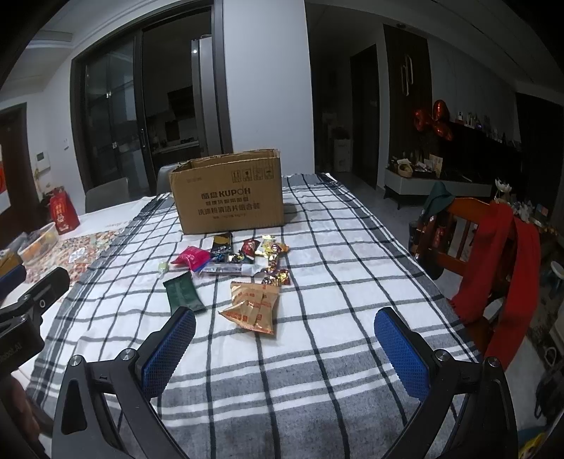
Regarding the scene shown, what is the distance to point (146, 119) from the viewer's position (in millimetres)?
1321

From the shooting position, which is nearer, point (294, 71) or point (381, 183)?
point (294, 71)

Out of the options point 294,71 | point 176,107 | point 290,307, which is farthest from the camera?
point 176,107

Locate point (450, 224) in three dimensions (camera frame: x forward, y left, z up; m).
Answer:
(0.480, -0.464, 0.055)

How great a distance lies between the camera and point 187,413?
6.14 inches

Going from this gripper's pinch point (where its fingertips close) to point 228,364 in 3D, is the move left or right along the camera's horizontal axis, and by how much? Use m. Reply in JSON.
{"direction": "left", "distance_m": 0.065}

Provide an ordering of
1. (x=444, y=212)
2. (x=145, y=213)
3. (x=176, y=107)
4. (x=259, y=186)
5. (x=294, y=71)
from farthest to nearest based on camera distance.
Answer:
1. (x=176, y=107)
2. (x=294, y=71)
3. (x=145, y=213)
4. (x=444, y=212)
5. (x=259, y=186)

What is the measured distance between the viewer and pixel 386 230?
42.8cm

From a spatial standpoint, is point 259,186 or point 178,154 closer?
point 259,186

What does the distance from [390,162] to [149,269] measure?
105.54 inches

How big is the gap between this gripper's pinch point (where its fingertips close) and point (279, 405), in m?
0.130

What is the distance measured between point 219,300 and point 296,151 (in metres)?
1.443

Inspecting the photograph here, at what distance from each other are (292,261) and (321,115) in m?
3.692

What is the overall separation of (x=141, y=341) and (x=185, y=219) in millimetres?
288

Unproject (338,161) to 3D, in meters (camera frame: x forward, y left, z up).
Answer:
(3.483, -0.916, 1.402)

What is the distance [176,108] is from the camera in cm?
291.1

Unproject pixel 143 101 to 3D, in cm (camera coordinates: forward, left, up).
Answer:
(120.2, 115.8, 115.9)

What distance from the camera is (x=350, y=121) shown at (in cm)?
318.1

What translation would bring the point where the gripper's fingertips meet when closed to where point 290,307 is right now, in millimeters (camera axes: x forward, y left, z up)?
(155, -6, -50)

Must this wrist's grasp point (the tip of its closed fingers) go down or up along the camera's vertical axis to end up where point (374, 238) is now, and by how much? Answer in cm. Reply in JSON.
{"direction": "up", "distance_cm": 4.7}

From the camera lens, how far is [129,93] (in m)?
1.130

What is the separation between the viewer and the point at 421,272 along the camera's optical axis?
1.022 feet

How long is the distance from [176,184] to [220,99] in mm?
1256

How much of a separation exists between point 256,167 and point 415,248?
46.1cm

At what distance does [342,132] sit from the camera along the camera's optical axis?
332.1 centimetres

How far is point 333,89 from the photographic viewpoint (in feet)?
9.701

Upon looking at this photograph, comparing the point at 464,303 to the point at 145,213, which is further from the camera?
the point at 145,213
